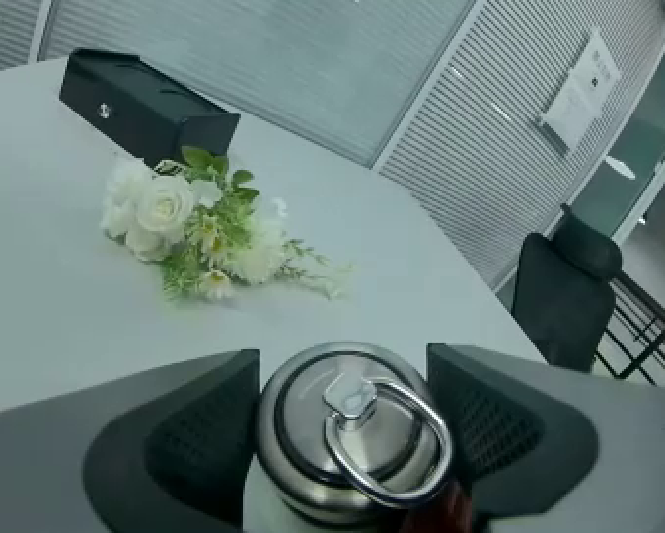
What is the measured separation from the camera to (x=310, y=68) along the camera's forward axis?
70.7 cm

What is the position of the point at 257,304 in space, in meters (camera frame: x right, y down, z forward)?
(-0.069, 0.036, 0.274)

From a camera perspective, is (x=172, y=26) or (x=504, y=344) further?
(x=172, y=26)

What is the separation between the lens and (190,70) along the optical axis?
0.645 metres

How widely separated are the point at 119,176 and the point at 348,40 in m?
0.773

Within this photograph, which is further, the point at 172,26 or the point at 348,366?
the point at 172,26

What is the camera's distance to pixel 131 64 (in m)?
0.371

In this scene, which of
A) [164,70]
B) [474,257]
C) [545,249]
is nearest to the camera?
[164,70]

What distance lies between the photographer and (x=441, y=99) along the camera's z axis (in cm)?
83.5

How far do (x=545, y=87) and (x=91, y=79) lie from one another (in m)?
1.366

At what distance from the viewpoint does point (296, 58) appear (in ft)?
2.237

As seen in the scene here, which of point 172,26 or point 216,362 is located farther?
point 172,26

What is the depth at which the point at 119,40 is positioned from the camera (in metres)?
0.546

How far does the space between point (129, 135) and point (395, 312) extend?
41.0 cm

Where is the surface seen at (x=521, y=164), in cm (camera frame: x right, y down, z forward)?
(81.0, -40.7, 107.6)

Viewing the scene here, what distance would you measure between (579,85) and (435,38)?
73.1 cm

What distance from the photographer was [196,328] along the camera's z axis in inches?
8.74

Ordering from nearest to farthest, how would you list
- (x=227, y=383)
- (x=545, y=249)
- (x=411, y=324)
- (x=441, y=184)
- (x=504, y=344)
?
(x=227, y=383)
(x=411, y=324)
(x=504, y=344)
(x=545, y=249)
(x=441, y=184)

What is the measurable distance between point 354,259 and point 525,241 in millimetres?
628

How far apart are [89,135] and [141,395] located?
0.420 metres

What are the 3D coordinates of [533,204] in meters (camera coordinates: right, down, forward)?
(0.973, -0.269, 1.241)

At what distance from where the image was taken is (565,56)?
77.7 centimetres

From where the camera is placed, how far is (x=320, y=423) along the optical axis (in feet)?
0.259
